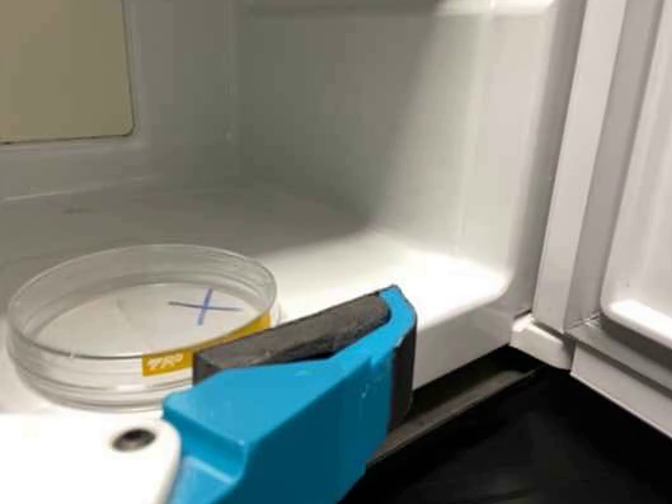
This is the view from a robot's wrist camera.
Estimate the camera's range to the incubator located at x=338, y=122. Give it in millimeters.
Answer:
355 mm
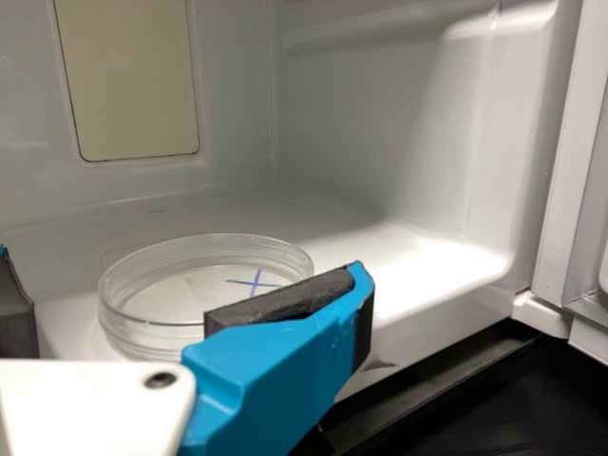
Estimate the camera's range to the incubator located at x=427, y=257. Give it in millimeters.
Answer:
257 mm
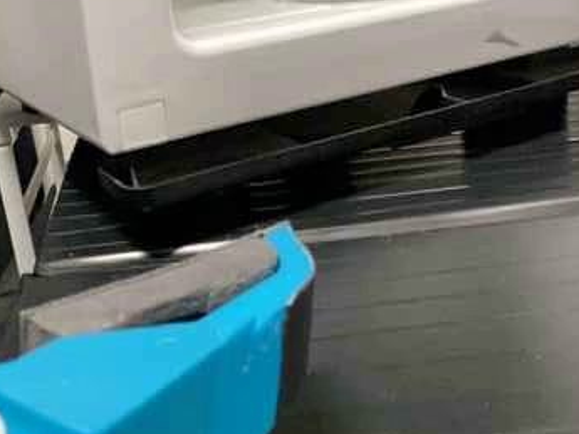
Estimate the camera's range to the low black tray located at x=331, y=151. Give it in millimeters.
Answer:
319 mm
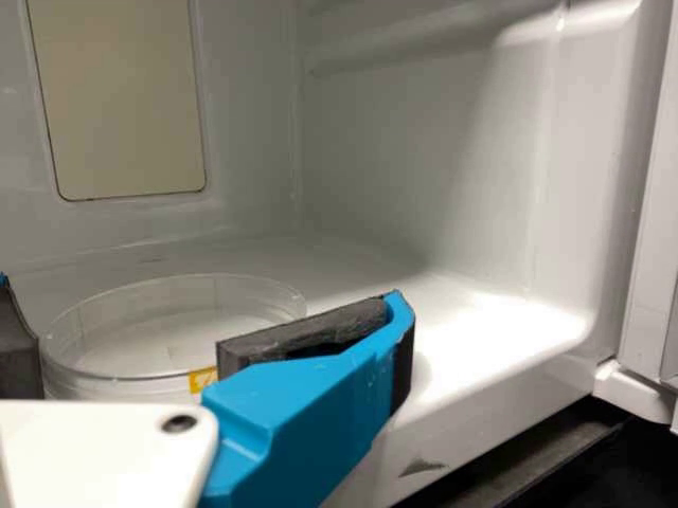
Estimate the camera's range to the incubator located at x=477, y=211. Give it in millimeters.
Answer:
250 mm
